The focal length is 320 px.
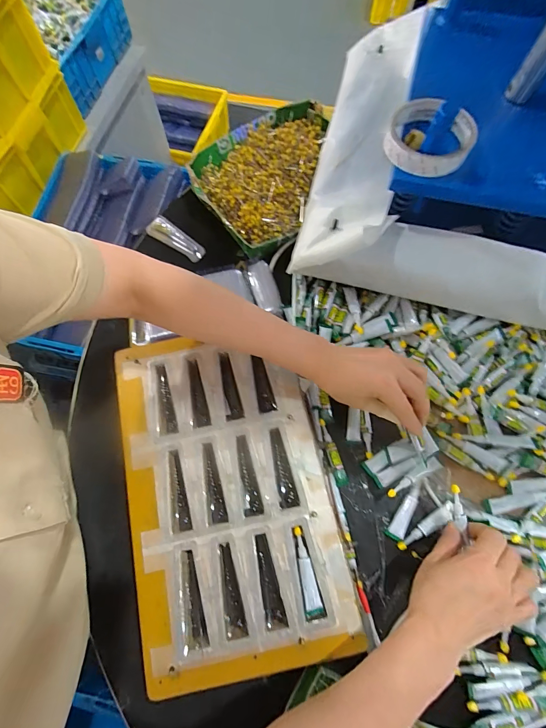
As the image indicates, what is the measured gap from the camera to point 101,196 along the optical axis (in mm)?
803

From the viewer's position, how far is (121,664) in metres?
0.336

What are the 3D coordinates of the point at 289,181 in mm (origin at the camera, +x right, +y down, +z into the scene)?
(20, -286, 540)

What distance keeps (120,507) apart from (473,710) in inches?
17.19

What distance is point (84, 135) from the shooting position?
915mm

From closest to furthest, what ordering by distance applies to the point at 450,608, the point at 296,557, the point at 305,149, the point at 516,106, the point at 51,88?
the point at 450,608, the point at 296,557, the point at 516,106, the point at 305,149, the point at 51,88

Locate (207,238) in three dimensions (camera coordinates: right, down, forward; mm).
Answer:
(-113, -203, 544)

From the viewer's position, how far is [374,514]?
0.398 meters

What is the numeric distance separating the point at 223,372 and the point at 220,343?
0.259 ft

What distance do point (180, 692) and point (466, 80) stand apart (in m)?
0.833

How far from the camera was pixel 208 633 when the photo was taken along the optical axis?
313 mm

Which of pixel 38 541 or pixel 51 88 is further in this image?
pixel 51 88

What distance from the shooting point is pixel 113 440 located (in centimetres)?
40.4

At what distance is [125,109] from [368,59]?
36.33 inches

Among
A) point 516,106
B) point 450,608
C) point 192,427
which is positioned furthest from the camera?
point 516,106

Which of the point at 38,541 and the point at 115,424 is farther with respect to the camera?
the point at 115,424

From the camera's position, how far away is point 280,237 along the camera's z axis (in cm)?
51.0

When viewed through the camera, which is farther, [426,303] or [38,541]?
[426,303]

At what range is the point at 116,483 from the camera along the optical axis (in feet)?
1.266

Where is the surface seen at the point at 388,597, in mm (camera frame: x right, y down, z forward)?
(128, 268, 363)

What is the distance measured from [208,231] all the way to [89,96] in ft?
2.476

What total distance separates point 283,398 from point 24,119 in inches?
34.49

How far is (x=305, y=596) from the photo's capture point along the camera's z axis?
0.330 m
